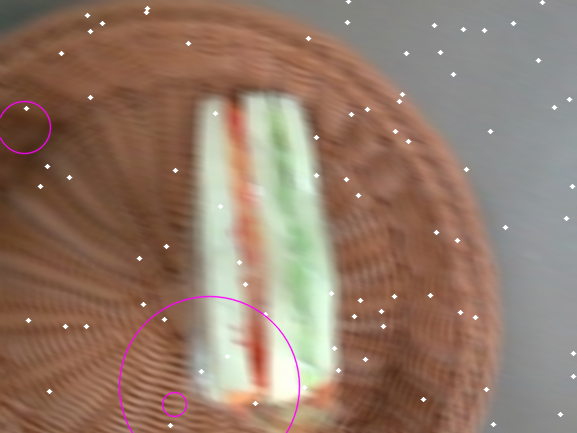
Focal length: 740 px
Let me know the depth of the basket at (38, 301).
The basket at (38, 301) sits 38.3 cm from the camera.
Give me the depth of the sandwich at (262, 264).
Measured from the camera, the sandwich at (262, 264) is 28.0 cm away.
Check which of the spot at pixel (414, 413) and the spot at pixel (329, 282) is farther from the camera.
Comparing the spot at pixel (329, 282) and the spot at pixel (414, 413), the more distant object is the spot at pixel (414, 413).
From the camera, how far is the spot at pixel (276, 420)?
Looking through the camera, the spot at pixel (276, 420) is about 28.2 cm away.
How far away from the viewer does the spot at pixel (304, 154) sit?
Judging by eye, the spot at pixel (304, 154) is 31.8 cm from the camera.
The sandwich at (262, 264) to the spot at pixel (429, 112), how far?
The spot at pixel (429, 112) lies at a distance from the sandwich at (262, 264) of about 13.5 cm.
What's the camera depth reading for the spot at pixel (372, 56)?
The scene depth at the spot at pixel (372, 56) is 36.0 cm.
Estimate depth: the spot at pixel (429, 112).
Looking through the camera, the spot at pixel (429, 112) is about 36.3 cm away.
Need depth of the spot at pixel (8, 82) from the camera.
The spot at pixel (8, 82) sits 32.6 cm from the camera.
